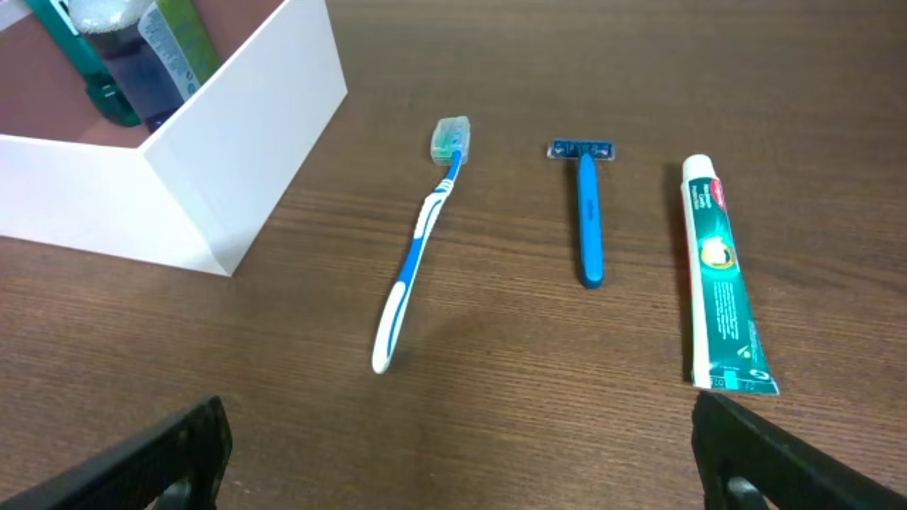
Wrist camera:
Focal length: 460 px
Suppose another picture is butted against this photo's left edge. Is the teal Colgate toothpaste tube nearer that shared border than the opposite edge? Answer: no
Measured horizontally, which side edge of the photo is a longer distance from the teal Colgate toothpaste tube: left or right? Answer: left
